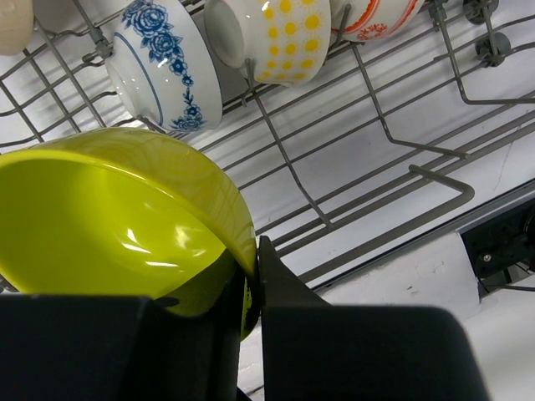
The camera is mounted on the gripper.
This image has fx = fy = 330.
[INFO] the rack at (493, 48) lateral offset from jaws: 9.3 in to the right
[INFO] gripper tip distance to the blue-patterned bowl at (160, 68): 6.0 in
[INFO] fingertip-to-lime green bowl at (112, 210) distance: 3.0 in
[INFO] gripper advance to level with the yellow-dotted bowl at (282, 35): 6.2 in
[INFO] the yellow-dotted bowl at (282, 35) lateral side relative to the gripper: right
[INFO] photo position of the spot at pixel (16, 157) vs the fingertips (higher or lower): higher
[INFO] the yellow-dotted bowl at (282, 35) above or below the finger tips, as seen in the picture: above
